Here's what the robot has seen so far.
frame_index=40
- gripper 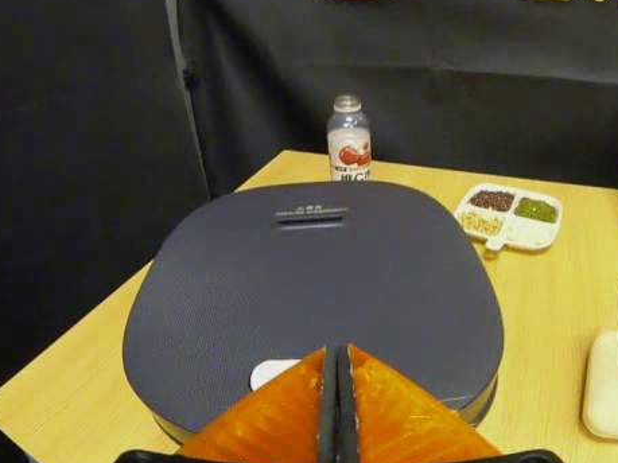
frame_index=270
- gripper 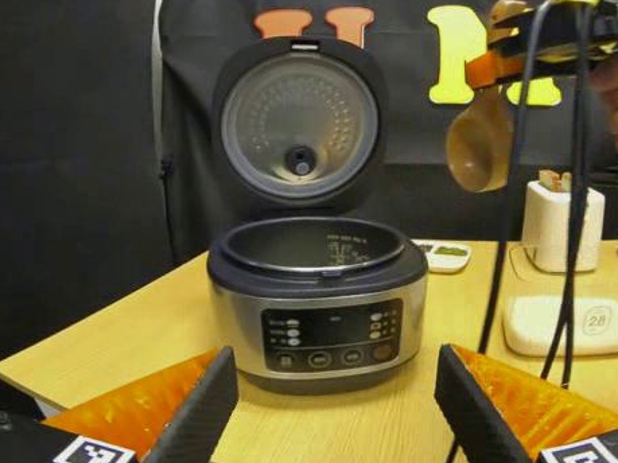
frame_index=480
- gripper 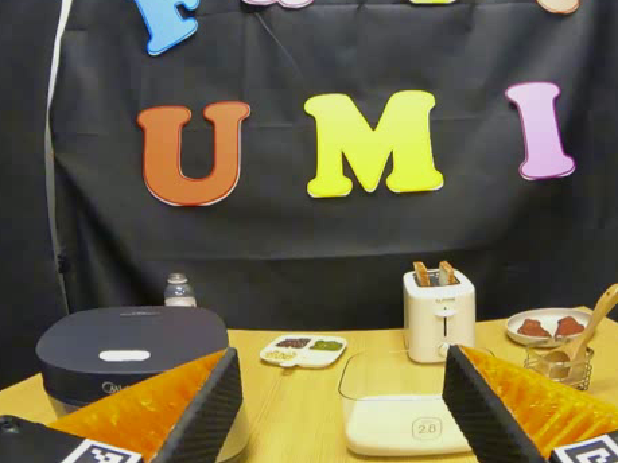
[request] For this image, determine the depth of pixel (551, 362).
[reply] 17.8 inches
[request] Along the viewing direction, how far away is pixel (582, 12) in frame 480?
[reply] 33.3 inches
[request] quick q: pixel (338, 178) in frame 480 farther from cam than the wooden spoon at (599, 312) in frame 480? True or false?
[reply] true
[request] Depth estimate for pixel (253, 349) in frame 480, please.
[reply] 33.2 inches
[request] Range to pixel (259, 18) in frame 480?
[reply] 38.8 inches
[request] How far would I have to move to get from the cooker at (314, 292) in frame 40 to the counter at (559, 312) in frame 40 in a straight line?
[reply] 13.5 inches
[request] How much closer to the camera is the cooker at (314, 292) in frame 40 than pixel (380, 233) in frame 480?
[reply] 31.3 inches
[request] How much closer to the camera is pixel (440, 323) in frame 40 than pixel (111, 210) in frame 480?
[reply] 34.0 inches
